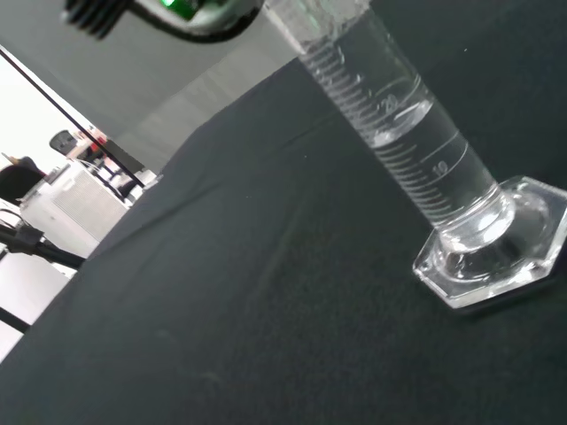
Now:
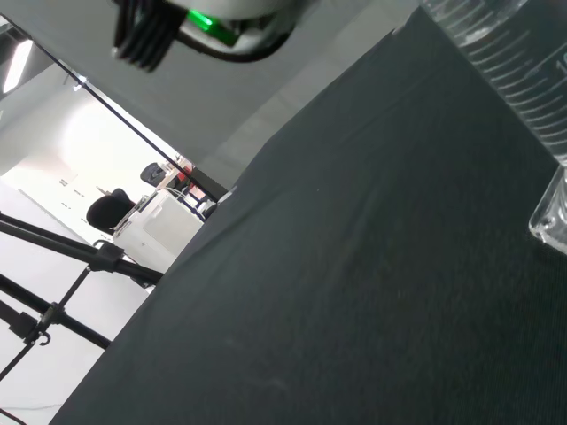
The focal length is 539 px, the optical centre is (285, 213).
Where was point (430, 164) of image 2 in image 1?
[345, 193]
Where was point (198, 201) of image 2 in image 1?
[112, 174]
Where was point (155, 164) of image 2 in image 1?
[66, 131]
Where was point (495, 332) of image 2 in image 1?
[384, 345]
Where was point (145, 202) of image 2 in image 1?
[57, 174]
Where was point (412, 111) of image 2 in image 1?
[333, 136]
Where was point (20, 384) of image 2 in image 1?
out of view
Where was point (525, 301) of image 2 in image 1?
[406, 323]
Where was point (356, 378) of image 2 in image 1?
[279, 375]
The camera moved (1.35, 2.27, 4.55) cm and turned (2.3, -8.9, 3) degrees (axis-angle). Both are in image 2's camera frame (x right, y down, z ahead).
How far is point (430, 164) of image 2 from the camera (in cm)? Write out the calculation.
In image 1: (345, 193)
Lens distortion: small
Without the rotation = (345, 193) rotated by (-2.3, 8.9, -3) degrees = (431, 209)
Shift in y = 209 − 164 = 45 px
Pixels from centre = 209 − 213 = -4 px
Depth = (focal length × move down − pixels from centre × move ahead) ÷ shift = (539 × 2.27 − (-4) × 4.55) ÷ 45 = (1223.53 − (-18.2)) ÷ 45 = 1241.73 ÷ 45 = 27.6 cm
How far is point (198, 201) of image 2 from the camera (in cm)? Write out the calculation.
In image 1: (112, 174)
Lens distortion: small
Without the rotation = (112, 174) rotated by (-2.3, 8.9, -3) degrees = (200, 203)
Shift in x = 200 − 198 = 2 px, too small to triangulate
Estimated depth ≈ 470.3 cm
